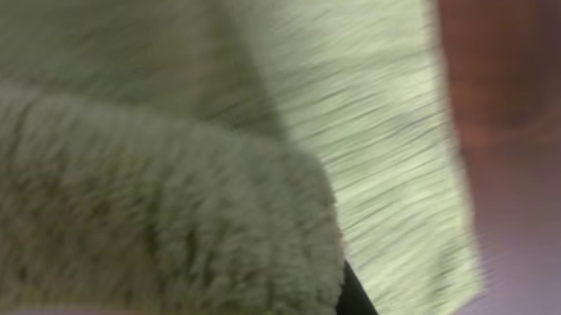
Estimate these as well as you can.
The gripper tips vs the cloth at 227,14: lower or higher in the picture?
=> lower
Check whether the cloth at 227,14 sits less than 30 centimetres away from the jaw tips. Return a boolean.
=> true
